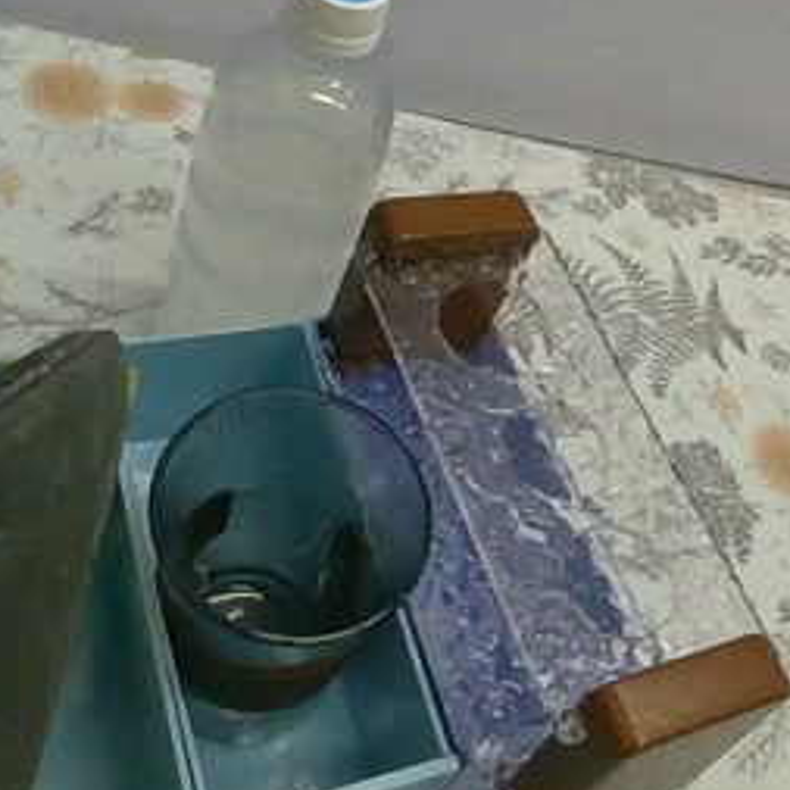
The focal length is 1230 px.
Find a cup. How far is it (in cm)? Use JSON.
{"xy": [285, 491], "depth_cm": 40.6}
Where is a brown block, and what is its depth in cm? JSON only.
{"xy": [666, 722], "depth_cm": 31.2}
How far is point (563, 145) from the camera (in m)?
0.692
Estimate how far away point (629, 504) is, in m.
0.370
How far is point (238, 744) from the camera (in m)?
0.408
